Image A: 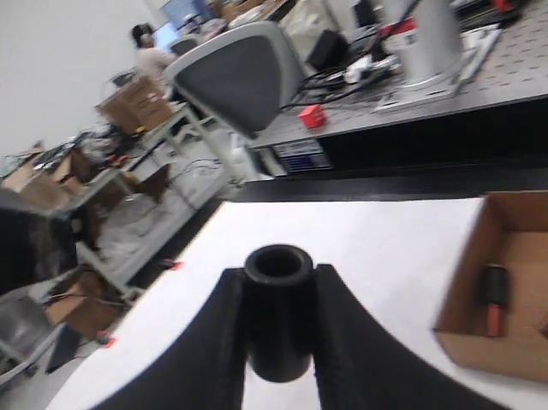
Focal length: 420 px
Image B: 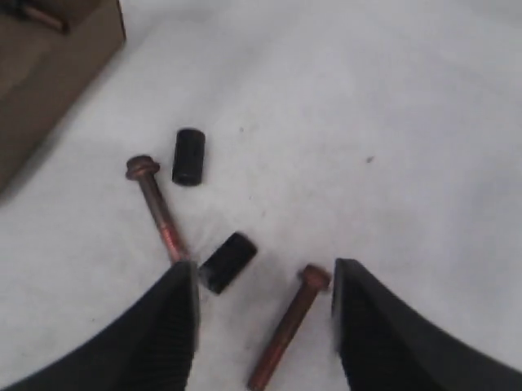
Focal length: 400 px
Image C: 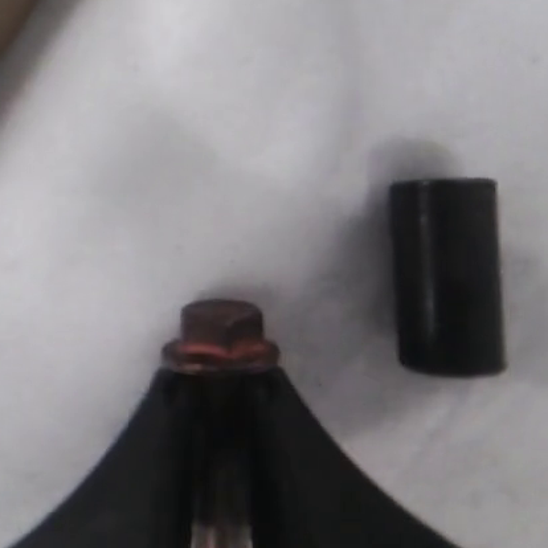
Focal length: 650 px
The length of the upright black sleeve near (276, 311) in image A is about 4 cm.
